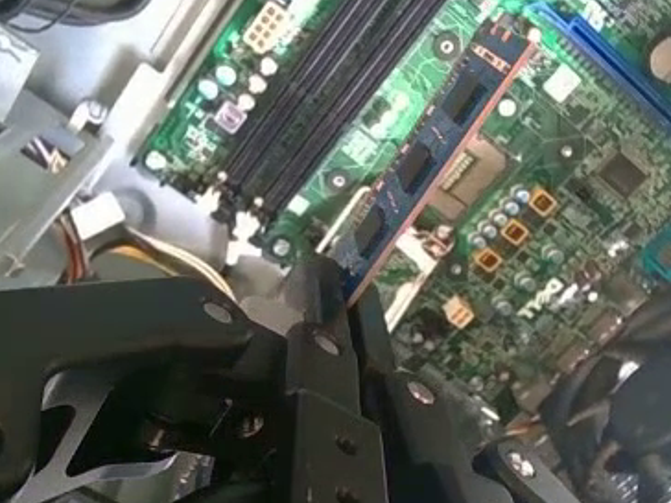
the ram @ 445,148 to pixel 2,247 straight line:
147 mm.
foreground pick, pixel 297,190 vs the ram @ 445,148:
The ram @ 445,148.
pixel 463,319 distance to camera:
369 mm.
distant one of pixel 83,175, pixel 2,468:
Pixel 83,175.
